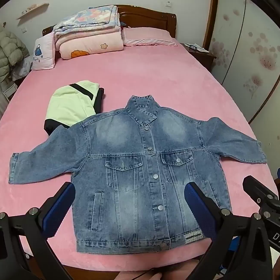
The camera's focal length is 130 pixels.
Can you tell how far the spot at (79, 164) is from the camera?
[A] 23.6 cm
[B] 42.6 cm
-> B
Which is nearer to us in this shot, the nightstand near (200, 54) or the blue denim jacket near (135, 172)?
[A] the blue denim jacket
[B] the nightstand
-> A
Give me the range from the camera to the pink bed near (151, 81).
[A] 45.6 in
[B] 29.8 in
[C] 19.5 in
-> B
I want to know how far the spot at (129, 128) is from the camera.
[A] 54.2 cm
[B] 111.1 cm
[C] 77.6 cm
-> A
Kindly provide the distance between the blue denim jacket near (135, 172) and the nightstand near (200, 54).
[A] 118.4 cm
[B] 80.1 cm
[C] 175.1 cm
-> C
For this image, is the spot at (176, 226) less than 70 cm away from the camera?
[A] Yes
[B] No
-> A
